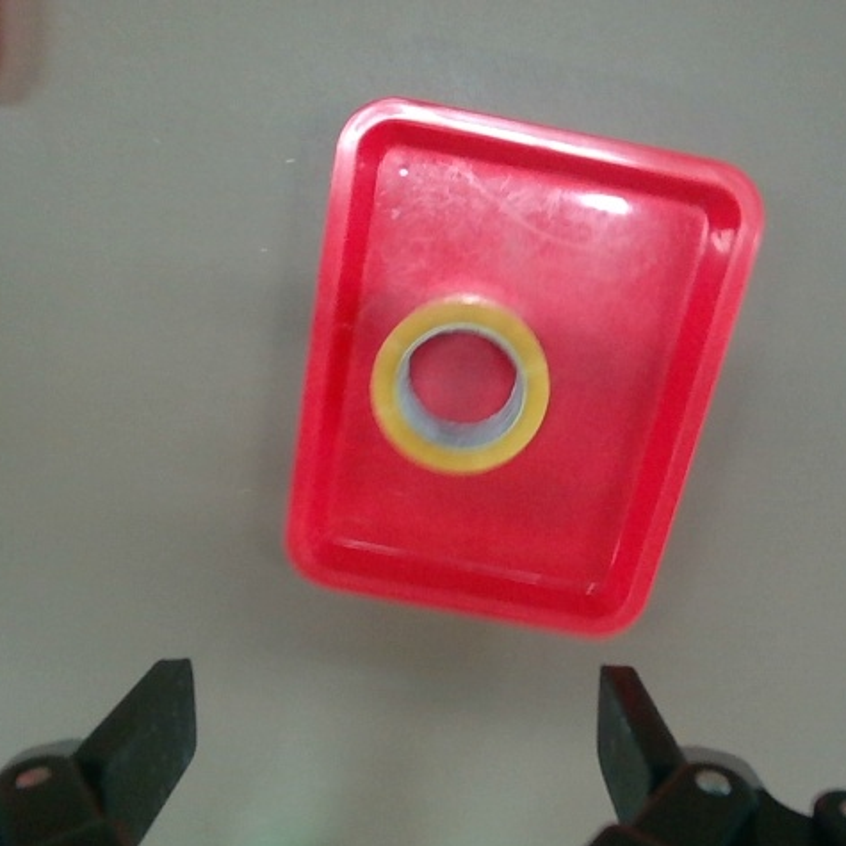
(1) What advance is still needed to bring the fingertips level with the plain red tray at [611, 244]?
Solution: 0.307 meters
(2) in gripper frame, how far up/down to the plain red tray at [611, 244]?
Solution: 0.147 meters up
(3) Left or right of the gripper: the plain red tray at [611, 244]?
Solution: right
